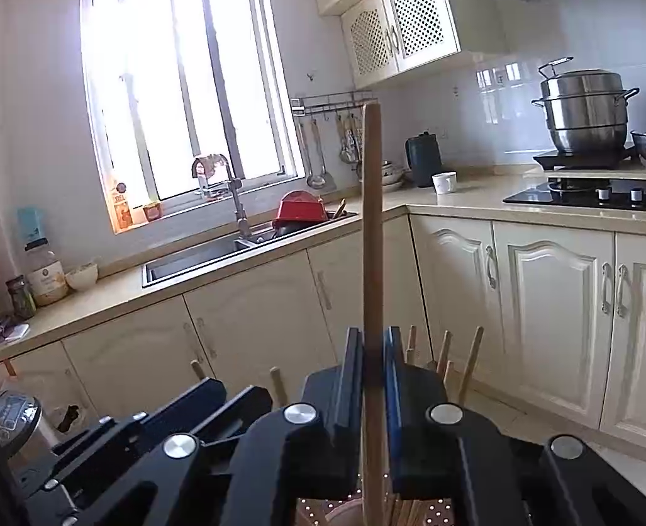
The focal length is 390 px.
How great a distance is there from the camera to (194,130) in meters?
1.642

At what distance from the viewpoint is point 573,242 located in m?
0.839

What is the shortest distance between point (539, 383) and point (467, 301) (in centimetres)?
39.2

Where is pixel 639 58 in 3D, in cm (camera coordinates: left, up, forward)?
(-105.3, 69.0, 84.5)

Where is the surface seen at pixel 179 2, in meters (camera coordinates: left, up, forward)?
(0.749, 1.242, 1.490)

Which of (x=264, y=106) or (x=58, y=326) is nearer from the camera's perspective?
(x=58, y=326)

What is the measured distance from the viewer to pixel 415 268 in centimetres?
147.5

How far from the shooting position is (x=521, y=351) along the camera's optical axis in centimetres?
113.2

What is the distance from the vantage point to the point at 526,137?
1.435 metres

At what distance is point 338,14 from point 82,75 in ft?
4.271

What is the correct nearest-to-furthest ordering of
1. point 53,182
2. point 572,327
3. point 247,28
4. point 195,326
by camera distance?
1. point 572,327
2. point 195,326
3. point 53,182
4. point 247,28

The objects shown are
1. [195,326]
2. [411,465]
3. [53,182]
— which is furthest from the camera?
[53,182]

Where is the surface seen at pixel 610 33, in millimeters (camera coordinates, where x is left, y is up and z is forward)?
(-988, 809, 900)

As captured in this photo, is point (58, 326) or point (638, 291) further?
point (58, 326)

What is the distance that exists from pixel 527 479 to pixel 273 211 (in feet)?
5.767

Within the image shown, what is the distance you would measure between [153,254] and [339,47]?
4.452 ft

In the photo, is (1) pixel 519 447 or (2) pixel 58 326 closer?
(1) pixel 519 447

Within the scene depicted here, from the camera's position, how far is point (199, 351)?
113.9 centimetres

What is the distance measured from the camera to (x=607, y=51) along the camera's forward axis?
945 mm

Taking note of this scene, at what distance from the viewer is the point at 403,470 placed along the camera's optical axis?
0.066 metres

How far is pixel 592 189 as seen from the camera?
0.916m

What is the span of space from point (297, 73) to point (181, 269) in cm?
111.3

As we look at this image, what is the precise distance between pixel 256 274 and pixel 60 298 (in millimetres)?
840
